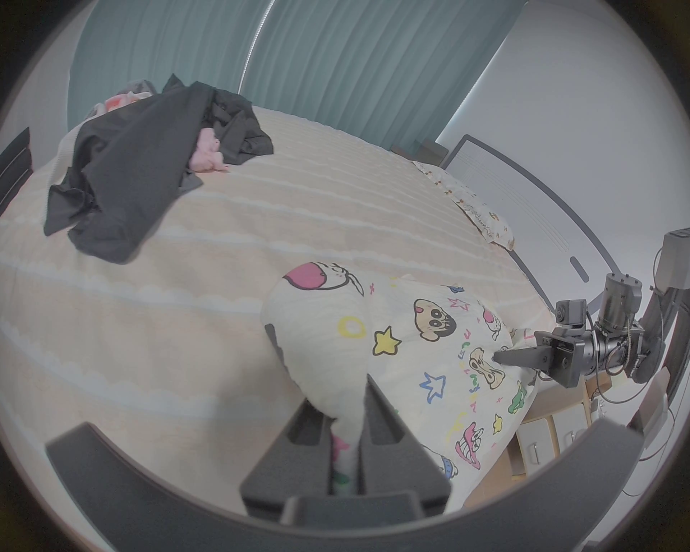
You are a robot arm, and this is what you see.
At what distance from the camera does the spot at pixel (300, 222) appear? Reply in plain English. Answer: In this image, the depth of the spot at pixel (300, 222) is roughly 23.7 centimetres.
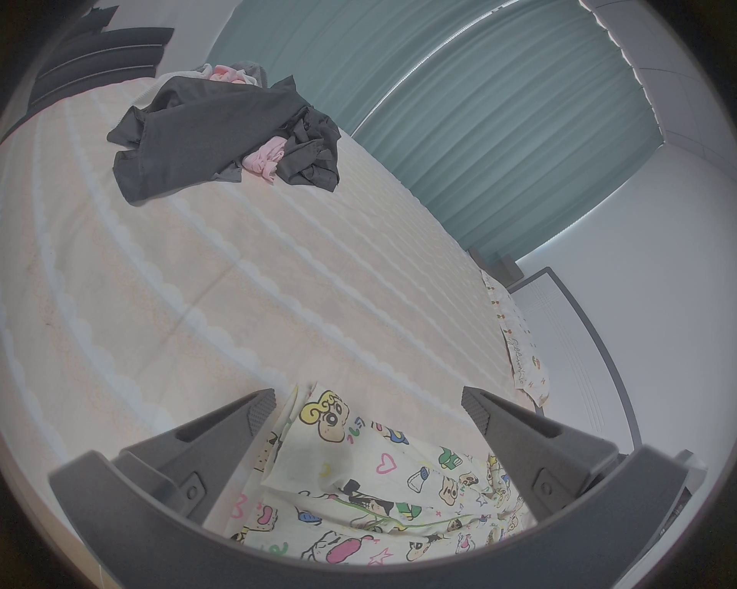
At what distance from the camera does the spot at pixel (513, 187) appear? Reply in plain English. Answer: In this image, the depth of the spot at pixel (513, 187) is roughly 116.6 centimetres.
